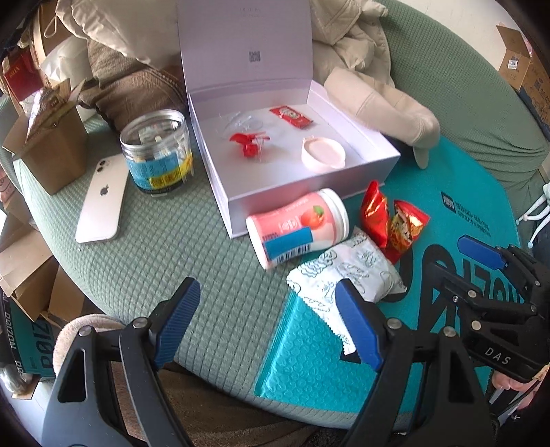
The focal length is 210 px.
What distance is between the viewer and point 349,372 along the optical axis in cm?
14.4

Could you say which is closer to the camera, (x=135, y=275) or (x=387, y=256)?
(x=135, y=275)

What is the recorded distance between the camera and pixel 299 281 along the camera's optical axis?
16.6cm

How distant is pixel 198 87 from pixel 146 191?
0.174 metres

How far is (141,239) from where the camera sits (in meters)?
0.195

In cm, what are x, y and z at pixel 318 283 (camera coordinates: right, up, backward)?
(3.9, -4.9, -15.7)

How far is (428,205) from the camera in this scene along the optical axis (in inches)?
10.30

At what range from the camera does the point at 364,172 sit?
0.702 feet

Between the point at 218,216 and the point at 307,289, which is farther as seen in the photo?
the point at 218,216

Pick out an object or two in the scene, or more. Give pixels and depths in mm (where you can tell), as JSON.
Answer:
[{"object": "open lavender box", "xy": [292, 187], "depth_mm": 179}, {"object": "pink bottle", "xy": [296, 228], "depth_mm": 167}, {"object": "white patterned packet", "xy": [347, 272], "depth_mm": 151}, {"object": "ketchup sachet", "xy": [290, 116], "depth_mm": 314}, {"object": "glass jar", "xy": [158, 153]}, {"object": "pink round lid", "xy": [323, 153], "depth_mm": 256}]

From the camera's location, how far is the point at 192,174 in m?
0.243

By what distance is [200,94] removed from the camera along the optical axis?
0.264 m

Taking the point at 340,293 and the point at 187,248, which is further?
the point at 187,248

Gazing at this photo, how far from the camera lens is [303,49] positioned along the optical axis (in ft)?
0.887

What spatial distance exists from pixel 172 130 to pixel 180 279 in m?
0.166

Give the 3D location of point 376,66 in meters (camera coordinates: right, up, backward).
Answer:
(0.258, 0.368, -0.357)

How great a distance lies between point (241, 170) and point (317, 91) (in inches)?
8.44

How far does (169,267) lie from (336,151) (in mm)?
240
